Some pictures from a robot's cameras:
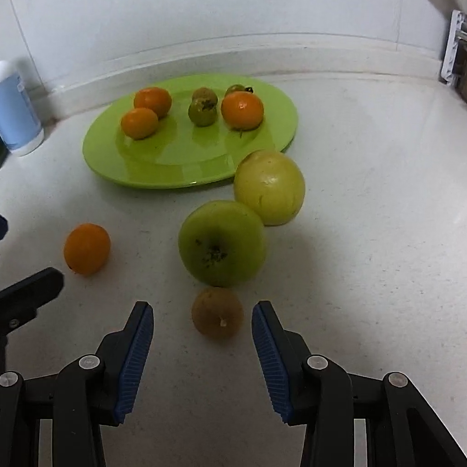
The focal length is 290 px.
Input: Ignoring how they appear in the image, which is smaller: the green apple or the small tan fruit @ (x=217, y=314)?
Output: the small tan fruit
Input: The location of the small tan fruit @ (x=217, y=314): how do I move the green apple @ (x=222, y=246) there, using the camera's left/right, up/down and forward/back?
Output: left: 0.1 inches; down: 1.4 inches; back: 0.3 inches
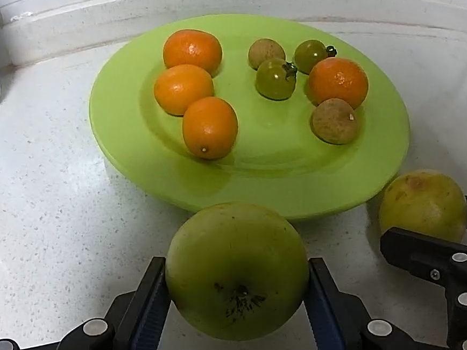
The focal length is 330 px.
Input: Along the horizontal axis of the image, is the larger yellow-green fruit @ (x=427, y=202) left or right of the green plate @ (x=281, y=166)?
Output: right
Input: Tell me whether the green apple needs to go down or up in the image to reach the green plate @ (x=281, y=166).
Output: up
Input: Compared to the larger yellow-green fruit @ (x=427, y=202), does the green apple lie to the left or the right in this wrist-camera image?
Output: left
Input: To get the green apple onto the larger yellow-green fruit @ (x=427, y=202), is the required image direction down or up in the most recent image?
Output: up
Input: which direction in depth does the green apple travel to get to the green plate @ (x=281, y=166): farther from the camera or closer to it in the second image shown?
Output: farther
